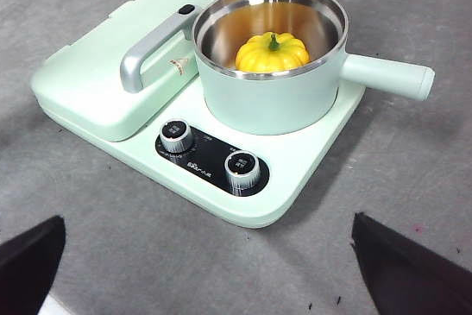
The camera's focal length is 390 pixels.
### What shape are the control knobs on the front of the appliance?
The knobs are round, like short cylinders.

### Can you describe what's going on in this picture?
A pale green cooking appliance with two knobs sits on a grey surface. On it are a pot with a yellow pumpkin-like item inside and, to the left, a closed section with a handle. Dark gripper fingers show at the lower left and right edges.

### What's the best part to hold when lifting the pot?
Its long side handle.

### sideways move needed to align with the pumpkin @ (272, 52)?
7.0 cm to the right

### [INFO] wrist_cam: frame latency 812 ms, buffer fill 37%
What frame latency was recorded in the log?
The log recorded a frame latency of 812 ms.

